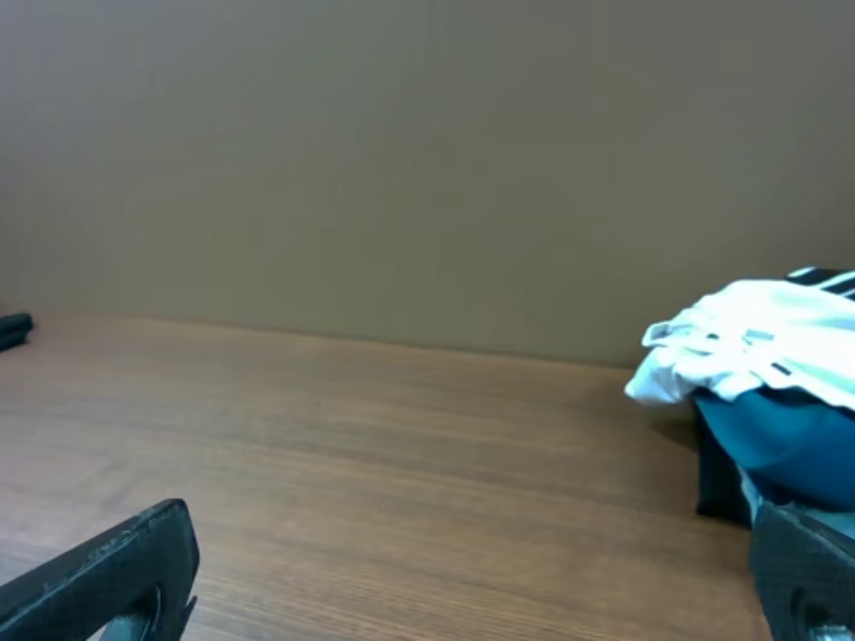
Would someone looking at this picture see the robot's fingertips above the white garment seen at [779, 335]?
No.
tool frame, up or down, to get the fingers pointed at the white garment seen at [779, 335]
Down.
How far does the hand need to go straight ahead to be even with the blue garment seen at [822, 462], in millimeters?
186 millimeters.
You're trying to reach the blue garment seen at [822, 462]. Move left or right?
Right.
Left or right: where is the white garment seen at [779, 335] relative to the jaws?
Right.
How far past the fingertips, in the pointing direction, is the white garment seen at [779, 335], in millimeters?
293 millimeters.
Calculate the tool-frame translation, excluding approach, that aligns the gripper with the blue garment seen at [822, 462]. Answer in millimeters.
Right: 185 millimeters and down: 133 millimeters.
